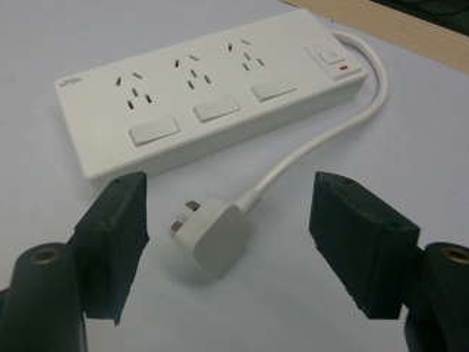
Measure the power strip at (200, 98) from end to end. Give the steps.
True span ≈ 21.0 cm
Opposite edges: (72, 137), (350, 54)
Apparent span = √((350 − 72)² + (137 − 54)²) = 290 px
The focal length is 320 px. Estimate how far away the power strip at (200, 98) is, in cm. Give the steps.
Distance from the camera = focal length × true span ÷ apparent span = 320 × 21.0 ÷ 290 = 23.2 cm
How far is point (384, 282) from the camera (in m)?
0.07
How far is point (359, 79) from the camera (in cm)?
23.5
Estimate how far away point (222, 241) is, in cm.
16.7
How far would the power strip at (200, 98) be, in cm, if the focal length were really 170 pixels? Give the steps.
Distance from the camera = focal length × true span ÷ apparent span = 170 × 21.0 ÷ 290 = 12.3 cm
